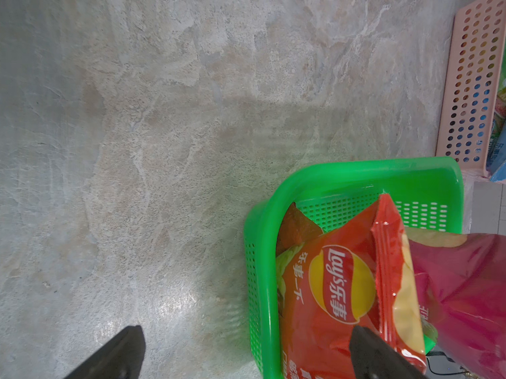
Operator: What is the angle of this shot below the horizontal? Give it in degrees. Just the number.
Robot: 59
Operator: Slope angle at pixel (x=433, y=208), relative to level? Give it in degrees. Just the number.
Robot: 73
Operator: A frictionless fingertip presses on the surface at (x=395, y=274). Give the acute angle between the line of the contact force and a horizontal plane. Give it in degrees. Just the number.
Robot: 45
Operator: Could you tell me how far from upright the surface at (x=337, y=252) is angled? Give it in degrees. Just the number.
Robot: 9
